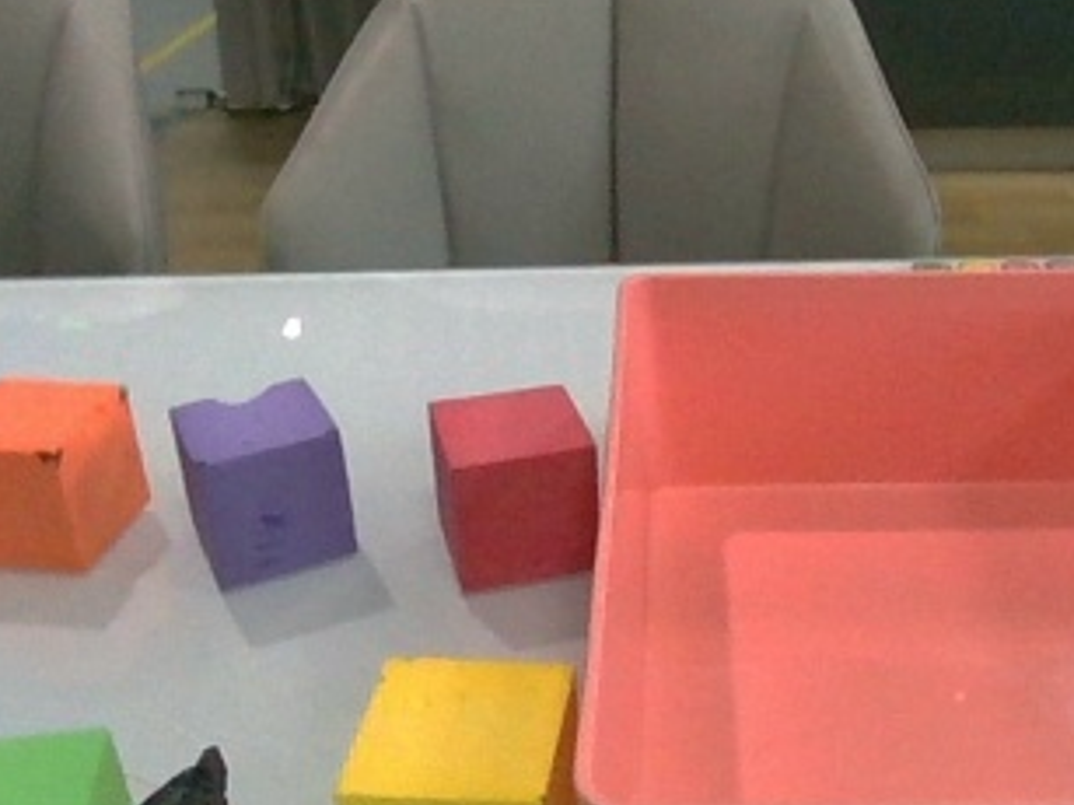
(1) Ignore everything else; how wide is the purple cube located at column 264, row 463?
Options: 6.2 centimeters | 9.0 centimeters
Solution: 6.2 centimeters
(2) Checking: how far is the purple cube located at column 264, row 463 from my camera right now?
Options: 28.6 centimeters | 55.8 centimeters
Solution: 55.8 centimeters
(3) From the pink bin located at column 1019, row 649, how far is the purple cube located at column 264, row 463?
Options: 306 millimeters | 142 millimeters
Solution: 306 millimeters
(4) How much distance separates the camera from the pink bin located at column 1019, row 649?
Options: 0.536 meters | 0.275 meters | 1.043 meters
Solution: 0.536 meters
